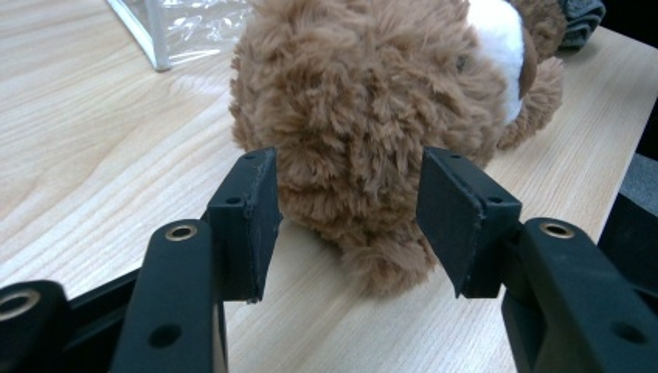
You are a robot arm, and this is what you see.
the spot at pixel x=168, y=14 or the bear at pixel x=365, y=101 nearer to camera The bear at pixel x=365, y=101
